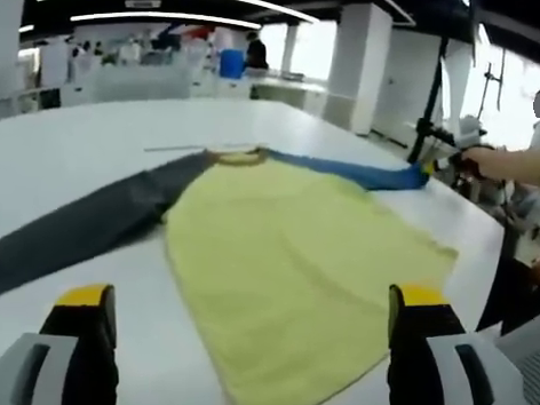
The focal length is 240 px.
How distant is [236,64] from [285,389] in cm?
284.2

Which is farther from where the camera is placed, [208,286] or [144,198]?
[144,198]

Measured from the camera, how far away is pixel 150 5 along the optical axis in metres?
3.79

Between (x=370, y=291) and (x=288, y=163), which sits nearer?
(x=370, y=291)

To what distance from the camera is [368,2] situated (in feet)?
9.66

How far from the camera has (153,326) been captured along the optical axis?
0.538 ft

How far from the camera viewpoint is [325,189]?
41.1cm

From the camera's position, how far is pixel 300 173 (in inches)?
17.85

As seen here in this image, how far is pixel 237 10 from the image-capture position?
16.010 ft

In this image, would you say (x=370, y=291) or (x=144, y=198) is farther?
(x=144, y=198)

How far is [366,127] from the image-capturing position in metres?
4.20

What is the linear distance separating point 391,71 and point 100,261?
5.37 metres

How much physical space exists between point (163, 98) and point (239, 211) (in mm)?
941

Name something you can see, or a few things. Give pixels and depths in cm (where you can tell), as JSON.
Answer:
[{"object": "white table", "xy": [22, 158]}, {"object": "dark grey sleeve", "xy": [69, 237], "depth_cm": 20.9}]

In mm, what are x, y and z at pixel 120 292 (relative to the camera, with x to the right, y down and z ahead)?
(-133, 85, 180)

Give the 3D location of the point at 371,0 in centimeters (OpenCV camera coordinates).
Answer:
(192.2, -351.3, 292.0)

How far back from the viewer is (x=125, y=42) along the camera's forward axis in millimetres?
3989

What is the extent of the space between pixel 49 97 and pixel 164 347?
99.63 inches
